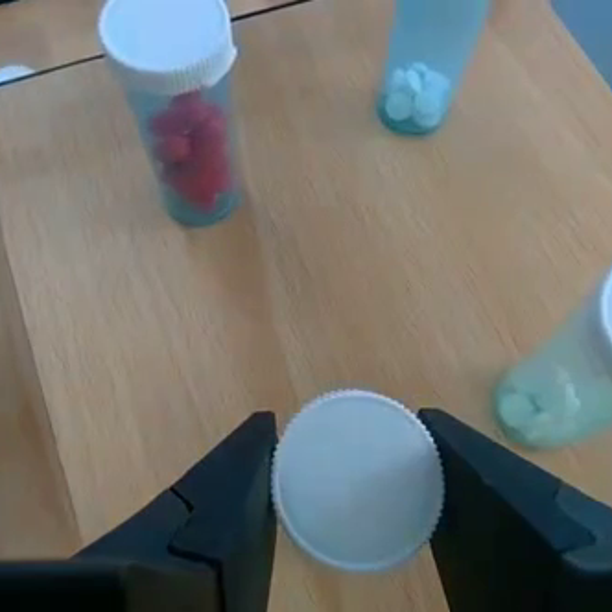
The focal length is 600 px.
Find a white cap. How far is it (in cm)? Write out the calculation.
Location: (356, 463)
Endpoints: (357, 391), (357, 570)
Apparent size = 570 - 391 = 179 px
Actual size ~ 2.6 cm
Distance from the camera = focal length * actual size / apparent size = 600 * 2.6 / 179 = 8.7 cm
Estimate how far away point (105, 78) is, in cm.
18.6
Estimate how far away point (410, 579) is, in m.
0.138
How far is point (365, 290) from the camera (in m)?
0.164
